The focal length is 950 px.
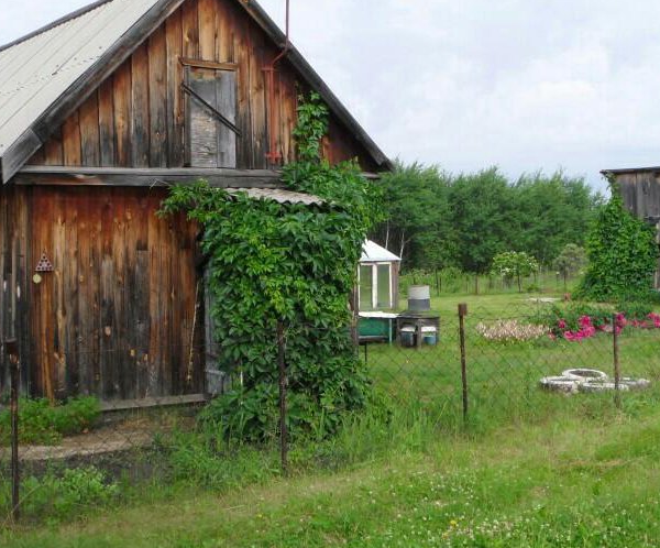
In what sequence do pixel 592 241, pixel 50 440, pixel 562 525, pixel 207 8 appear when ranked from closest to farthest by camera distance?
pixel 562 525
pixel 50 440
pixel 207 8
pixel 592 241

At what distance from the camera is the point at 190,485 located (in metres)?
8.12

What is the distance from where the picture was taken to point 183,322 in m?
12.1

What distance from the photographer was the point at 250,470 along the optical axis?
8.37 metres

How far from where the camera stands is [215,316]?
33.9 feet

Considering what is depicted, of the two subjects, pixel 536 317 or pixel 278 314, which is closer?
pixel 278 314

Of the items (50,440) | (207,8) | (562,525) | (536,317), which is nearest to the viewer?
(562,525)

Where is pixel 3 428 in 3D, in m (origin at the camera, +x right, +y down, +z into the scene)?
(-3.44, 1.63, 10.04)

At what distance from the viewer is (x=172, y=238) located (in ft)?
39.4

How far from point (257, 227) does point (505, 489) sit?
4302mm

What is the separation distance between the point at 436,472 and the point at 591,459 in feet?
4.76

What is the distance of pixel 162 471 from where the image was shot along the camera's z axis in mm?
8567

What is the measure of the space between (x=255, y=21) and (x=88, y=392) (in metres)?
5.18

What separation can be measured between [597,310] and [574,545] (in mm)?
14435

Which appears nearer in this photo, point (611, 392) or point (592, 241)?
point (611, 392)

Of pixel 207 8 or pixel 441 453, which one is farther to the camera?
pixel 207 8

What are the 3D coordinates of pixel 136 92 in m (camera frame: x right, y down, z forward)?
(-2.38, -2.23, 11.67)

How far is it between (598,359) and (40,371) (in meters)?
8.85

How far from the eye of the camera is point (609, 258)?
2942 cm

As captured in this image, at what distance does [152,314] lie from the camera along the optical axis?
11.9 m

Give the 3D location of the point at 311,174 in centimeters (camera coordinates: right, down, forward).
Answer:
(-24, -131, 1241)

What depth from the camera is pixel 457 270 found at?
155ft

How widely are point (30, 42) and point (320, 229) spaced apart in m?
8.95
